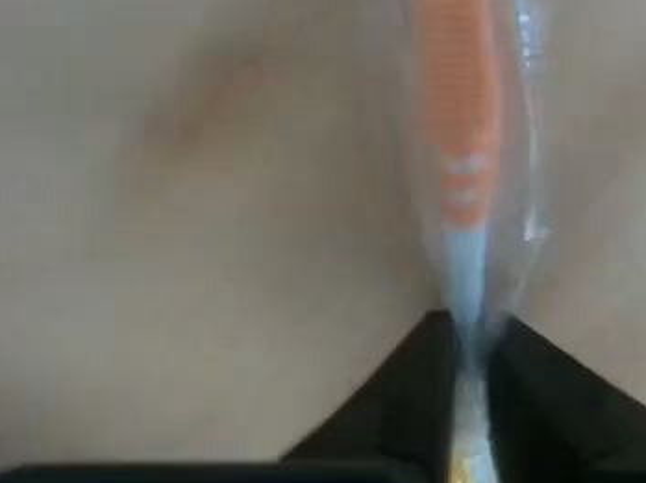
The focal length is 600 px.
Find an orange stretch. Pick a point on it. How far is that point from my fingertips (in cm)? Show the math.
Where the fingertips would meet: pixel (470, 321), depth ≈ 11.0 cm
Orange stretch: pixel (461, 145), depth ≈ 9.1 cm
Forward = object depth - fingertip depth = 9.1 - 11.0 = -1.9 cm
Right of the fingertips ≈ -0.3 cm
Down from the fingertips ≈ -3.0 cm
Distance = √(forward² + right² + down²) = √((-1.9)² + (-0.3)² + (-3.0)²) = 3.6 cm
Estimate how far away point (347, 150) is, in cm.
9.0
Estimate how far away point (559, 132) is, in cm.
9.2
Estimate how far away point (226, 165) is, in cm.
8.9
